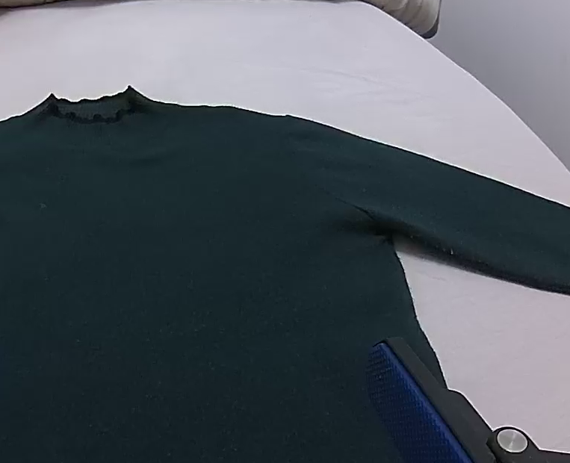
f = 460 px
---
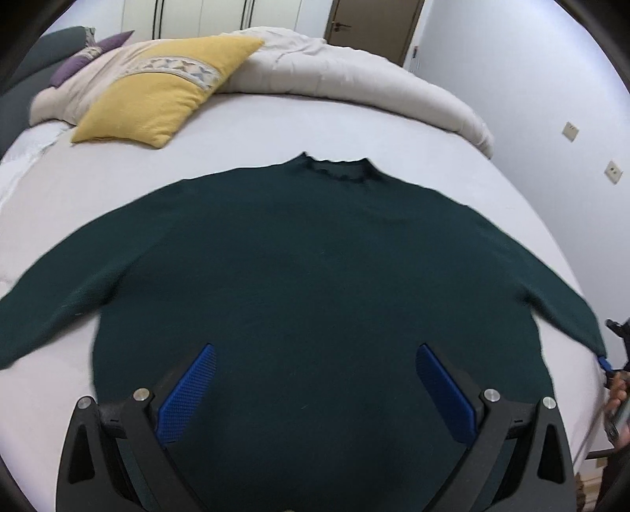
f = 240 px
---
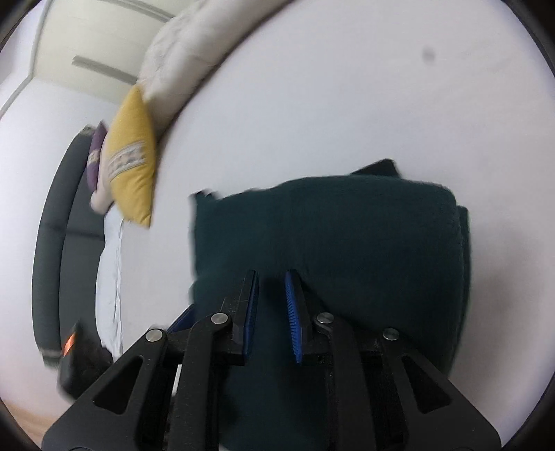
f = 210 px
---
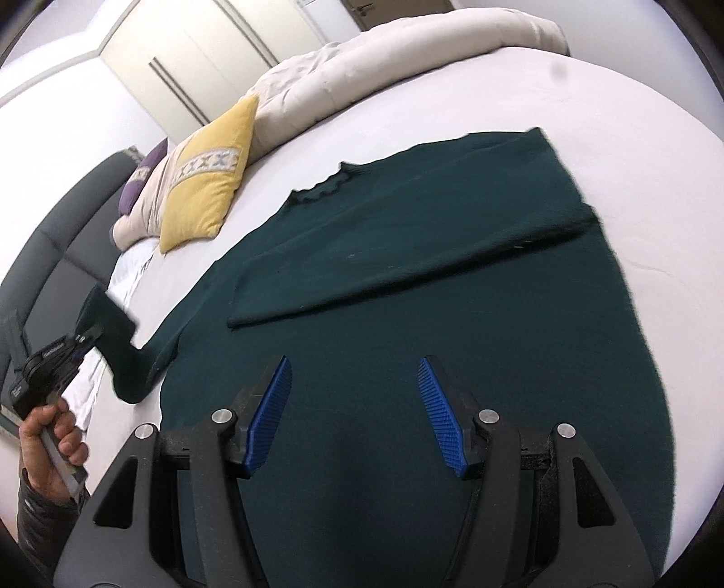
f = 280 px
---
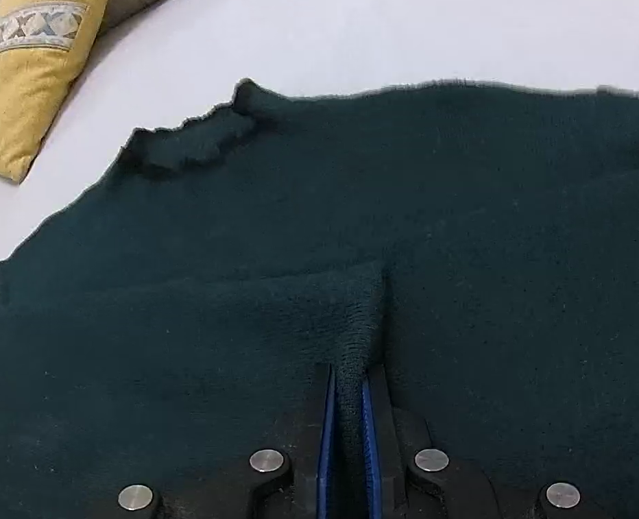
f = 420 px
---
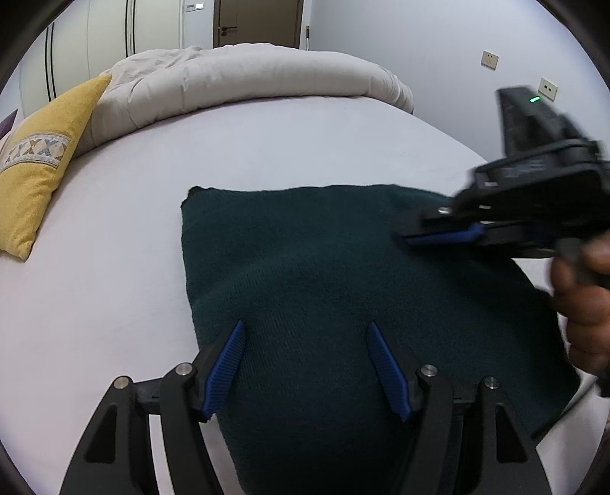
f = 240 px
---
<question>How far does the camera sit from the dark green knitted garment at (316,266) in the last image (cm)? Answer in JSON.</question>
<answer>{"value_cm": 14.3}</answer>
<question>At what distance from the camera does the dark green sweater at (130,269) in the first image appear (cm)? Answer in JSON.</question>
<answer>{"value_cm": 33.1}</answer>
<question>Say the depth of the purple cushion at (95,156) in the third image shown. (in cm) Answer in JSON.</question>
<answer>{"value_cm": 86.4}</answer>
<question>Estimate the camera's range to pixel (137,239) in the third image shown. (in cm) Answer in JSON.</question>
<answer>{"value_cm": 54.7}</answer>
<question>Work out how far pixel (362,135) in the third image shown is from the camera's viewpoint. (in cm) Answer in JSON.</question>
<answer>{"value_cm": 12.7}</answer>
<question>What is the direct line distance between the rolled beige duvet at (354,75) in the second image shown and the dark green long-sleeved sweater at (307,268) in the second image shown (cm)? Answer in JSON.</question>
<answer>{"value_cm": 59.6}</answer>
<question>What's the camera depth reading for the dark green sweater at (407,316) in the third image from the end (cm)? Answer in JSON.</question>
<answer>{"value_cm": 18.4}</answer>
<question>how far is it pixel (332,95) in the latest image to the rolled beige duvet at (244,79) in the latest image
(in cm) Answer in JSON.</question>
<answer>{"value_cm": 23.0}</answer>
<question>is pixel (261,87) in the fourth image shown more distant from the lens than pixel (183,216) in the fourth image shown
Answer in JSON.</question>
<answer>{"value": true}</answer>
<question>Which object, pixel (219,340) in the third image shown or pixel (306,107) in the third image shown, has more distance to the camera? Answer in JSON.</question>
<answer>{"value": "pixel (306,107) in the third image shown"}</answer>
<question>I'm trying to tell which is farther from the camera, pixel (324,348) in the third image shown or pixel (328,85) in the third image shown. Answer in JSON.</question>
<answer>{"value": "pixel (328,85) in the third image shown"}</answer>
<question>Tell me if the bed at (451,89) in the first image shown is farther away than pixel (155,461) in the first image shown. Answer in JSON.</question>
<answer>{"value": true}</answer>
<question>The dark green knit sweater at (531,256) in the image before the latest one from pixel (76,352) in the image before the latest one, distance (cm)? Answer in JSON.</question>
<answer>{"value_cm": 21.6}</answer>
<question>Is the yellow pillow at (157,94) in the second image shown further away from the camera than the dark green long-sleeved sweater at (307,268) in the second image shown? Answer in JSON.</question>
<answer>{"value": true}</answer>
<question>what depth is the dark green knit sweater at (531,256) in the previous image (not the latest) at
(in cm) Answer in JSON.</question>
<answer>{"value_cm": 13.5}</answer>
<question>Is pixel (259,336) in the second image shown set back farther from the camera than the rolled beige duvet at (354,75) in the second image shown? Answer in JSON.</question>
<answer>{"value": false}</answer>
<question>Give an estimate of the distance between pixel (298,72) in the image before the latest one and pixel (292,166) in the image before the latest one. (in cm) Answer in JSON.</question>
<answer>{"value_cm": 8.1}</answer>
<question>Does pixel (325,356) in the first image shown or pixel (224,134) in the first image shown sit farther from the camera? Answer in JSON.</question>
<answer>{"value": "pixel (224,134) in the first image shown"}</answer>
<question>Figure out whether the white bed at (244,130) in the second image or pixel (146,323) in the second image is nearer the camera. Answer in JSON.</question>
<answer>{"value": "pixel (146,323) in the second image"}</answer>
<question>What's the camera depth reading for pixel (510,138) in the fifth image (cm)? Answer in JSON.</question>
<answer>{"value_cm": 17.0}</answer>
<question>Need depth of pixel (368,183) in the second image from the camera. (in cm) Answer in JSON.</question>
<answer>{"value_cm": 30.1}</answer>
